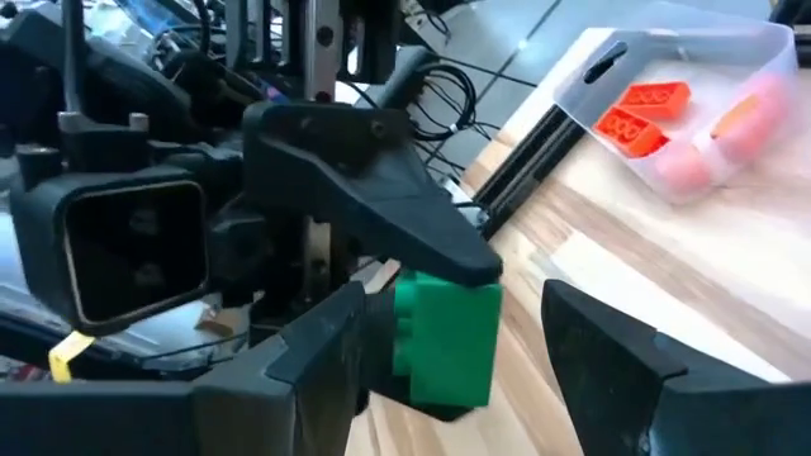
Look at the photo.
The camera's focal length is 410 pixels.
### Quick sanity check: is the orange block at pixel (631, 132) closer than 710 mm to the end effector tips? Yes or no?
yes

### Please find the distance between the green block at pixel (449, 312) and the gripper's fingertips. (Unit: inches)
Estimated at 0.7 in.

